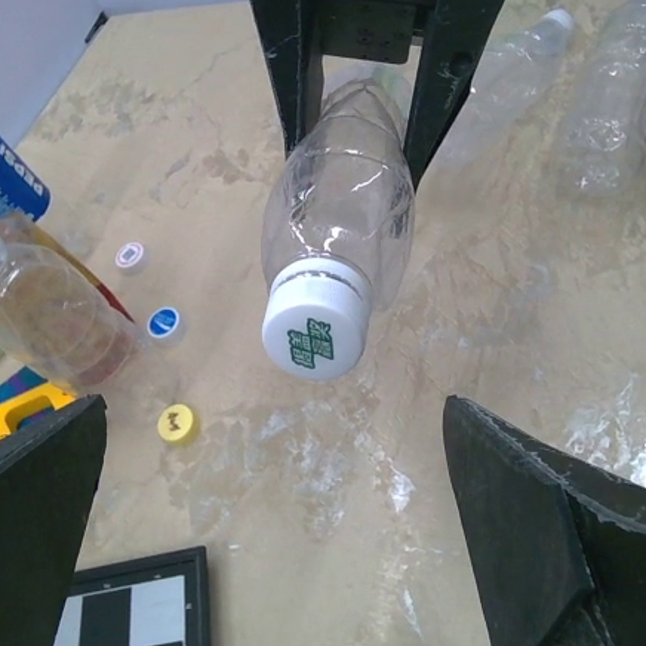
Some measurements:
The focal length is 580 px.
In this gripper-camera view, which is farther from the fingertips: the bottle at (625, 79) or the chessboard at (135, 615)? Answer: bottle
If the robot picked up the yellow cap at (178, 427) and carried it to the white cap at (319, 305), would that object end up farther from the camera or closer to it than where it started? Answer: closer
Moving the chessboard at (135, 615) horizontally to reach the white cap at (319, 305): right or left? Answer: right
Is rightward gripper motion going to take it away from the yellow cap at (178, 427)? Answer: yep
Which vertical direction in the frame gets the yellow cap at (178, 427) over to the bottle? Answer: up
